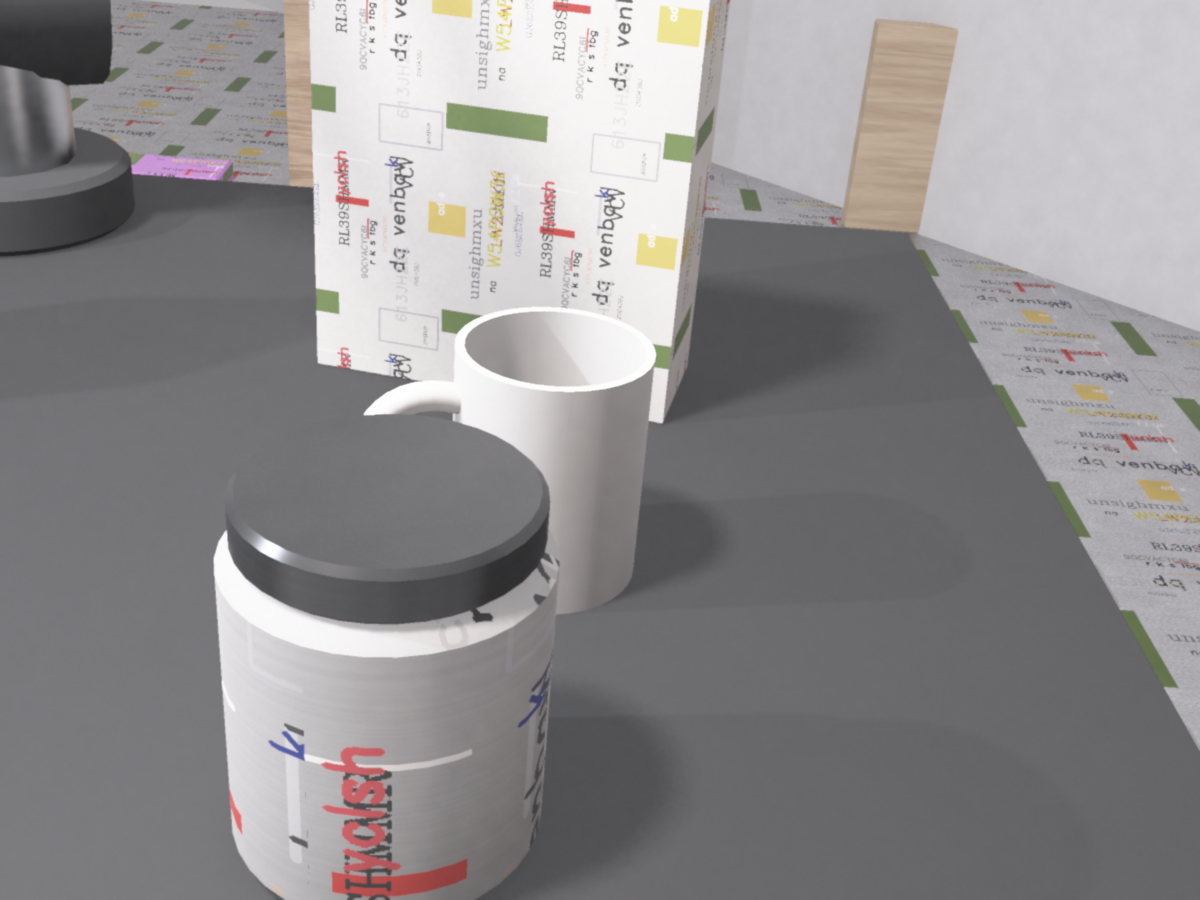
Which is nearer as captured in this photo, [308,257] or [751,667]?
[751,667]

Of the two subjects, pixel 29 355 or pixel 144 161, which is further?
pixel 144 161

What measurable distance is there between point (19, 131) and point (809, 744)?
54.0cm

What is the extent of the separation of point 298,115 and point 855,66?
56.71 inches

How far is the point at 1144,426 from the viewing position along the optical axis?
2.33m

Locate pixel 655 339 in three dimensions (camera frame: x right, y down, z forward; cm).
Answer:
(2.4, -4.8, 58.9)

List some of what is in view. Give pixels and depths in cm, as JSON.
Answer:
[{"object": "jar", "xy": [386, 658], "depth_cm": 30.3}]

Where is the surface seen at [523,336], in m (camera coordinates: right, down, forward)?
(-0.028, -0.041, 0.491)

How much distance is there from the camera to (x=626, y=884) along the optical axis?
367 mm

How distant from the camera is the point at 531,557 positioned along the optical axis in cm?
32.1

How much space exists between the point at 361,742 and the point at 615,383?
165 mm

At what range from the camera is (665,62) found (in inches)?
21.02

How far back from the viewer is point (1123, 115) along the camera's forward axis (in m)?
2.72

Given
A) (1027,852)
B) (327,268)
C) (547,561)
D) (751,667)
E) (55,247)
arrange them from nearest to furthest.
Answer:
(547,561)
(1027,852)
(751,667)
(327,268)
(55,247)

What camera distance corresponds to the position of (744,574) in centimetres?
50.5

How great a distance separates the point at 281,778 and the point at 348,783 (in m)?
0.02

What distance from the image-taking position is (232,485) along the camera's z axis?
0.32 metres

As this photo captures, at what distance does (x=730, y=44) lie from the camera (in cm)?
336.4
